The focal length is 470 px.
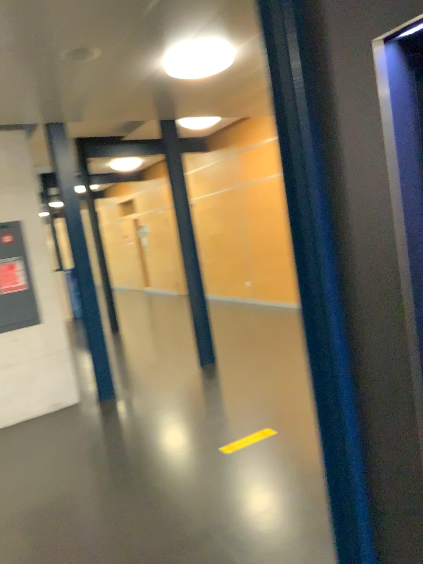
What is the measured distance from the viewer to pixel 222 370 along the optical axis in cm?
479

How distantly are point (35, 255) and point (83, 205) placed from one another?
637 millimetres

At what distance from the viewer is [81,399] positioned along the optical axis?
4492mm

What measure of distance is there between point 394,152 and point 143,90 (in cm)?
274

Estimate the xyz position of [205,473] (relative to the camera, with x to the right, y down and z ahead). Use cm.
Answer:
(-3, 118, 281)

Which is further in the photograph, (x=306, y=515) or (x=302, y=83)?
(x=306, y=515)

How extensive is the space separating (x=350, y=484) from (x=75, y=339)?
3.38 metres

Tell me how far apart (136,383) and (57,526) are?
223cm

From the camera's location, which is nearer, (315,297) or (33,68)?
(315,297)

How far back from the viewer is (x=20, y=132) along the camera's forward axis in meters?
4.20

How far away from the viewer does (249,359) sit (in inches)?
196

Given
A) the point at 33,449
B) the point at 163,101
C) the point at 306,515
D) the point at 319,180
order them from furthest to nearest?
the point at 163,101, the point at 33,449, the point at 306,515, the point at 319,180

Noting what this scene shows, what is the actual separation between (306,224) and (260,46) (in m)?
1.90

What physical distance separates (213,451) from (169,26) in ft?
8.37

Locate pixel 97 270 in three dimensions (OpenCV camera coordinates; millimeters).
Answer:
(-1053, -45, 4371)

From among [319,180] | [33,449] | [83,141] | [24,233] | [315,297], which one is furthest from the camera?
[83,141]

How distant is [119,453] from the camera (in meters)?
3.26

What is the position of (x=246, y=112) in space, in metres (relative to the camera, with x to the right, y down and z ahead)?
(0.37, -1.65, 4.77)

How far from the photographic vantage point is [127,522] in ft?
8.09

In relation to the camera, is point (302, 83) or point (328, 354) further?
point (328, 354)

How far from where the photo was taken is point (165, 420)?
146 inches

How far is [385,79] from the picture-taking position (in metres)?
1.25

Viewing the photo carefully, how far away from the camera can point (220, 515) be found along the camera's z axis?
2.39 meters
